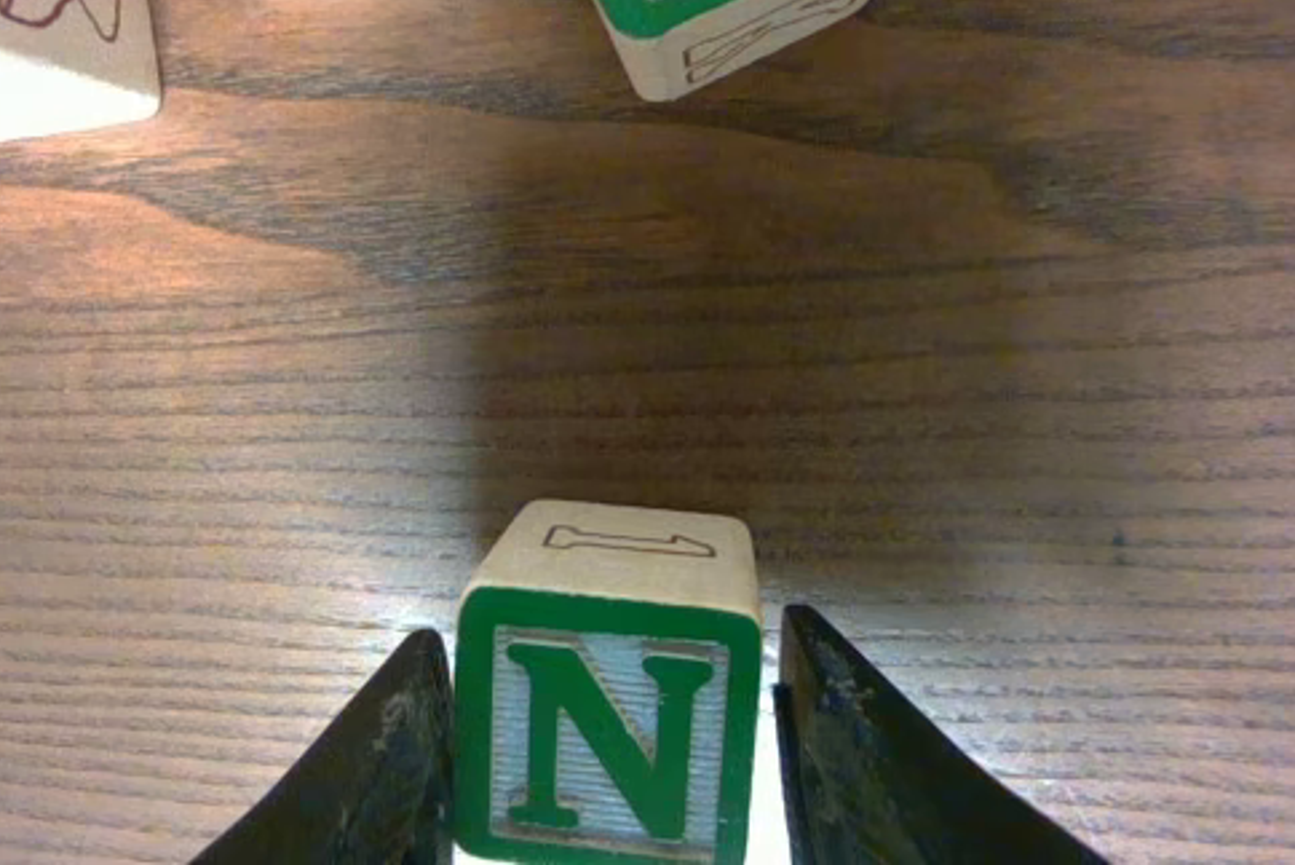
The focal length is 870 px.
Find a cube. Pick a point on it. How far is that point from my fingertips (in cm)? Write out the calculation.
Where the fingertips would meet: pixel (588, 697), depth ≈ 9.5 cm
Cube: pixel (608, 619), depth ≈ 8.3 cm
Ahead = object depth - fingertip depth = 8.3 - 9.5 = -1.2 cm
Right of the fingertips ≈ 0.2 cm
Down from the fingertips ≈ -1.2 cm
Straight-line distance = √(ahead² + right² + down²) = √((-1.2)² + 0.2² + (-1.2)²) = 1.7 cm
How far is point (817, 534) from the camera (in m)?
0.110
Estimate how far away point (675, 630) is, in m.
0.082
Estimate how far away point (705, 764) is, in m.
0.083
